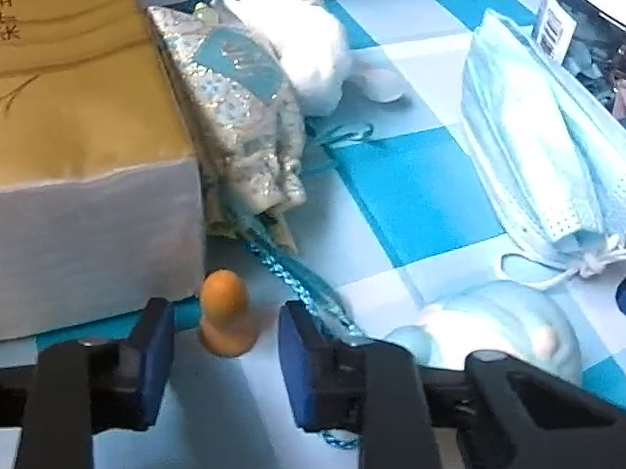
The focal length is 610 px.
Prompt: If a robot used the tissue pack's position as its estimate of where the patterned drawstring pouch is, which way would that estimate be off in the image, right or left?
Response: left

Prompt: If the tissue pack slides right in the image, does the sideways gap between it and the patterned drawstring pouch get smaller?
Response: yes

